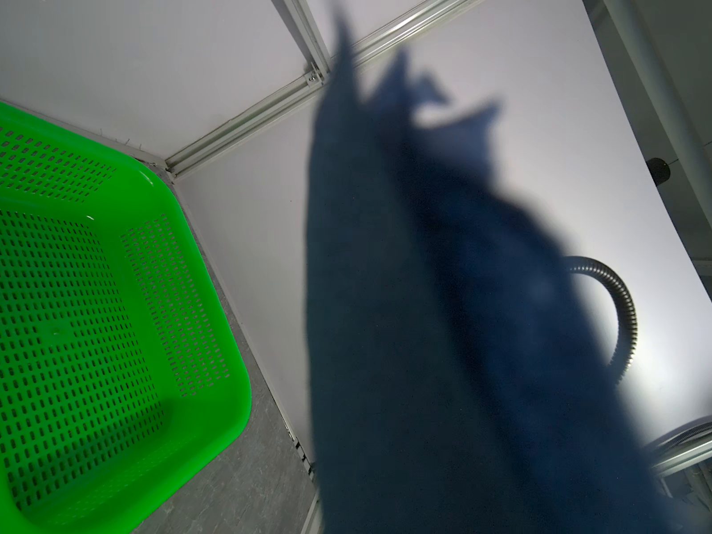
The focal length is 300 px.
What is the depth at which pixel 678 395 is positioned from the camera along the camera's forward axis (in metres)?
0.582

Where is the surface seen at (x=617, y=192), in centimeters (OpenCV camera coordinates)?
(57.2, -15.2, 59.7)

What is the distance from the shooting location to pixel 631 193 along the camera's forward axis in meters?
0.592

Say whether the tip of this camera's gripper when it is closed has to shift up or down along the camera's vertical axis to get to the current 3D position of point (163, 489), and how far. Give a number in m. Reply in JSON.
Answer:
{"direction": "down", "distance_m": 0.136}

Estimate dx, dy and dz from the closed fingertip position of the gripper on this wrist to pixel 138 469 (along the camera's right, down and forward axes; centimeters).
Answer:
(-23.0, 14.4, 24.1)

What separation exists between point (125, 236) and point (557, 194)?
79.5 cm

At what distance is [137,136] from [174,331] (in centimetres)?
39.6

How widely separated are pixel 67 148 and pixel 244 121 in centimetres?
38.3

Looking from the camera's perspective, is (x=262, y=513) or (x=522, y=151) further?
(x=522, y=151)

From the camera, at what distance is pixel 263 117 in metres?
0.690

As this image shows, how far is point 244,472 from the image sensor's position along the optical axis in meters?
0.502

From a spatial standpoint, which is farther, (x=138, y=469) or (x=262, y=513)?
(x=262, y=513)

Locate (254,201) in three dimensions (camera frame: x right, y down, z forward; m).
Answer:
(-0.227, -0.140, 0.711)

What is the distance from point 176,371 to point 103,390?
8.2 centimetres

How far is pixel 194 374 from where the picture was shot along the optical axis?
44.4 centimetres

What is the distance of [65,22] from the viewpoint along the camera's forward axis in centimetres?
39.3

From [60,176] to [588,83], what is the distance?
0.918 m

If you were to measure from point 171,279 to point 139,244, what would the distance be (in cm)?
6.8

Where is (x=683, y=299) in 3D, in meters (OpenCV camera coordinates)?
(0.709, 0.065, 0.578)

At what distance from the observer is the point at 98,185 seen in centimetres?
42.8

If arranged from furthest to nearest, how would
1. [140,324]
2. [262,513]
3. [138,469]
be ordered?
1. [262,513]
2. [140,324]
3. [138,469]

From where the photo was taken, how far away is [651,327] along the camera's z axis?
590 mm

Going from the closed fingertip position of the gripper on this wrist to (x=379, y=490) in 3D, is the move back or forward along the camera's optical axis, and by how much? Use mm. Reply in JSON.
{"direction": "back", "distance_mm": 29}

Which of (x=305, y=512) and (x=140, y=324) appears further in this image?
(x=305, y=512)

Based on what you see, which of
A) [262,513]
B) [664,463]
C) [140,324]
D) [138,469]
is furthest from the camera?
[664,463]

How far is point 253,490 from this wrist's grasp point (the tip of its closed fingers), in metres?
0.524

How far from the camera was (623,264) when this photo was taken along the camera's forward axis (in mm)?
598
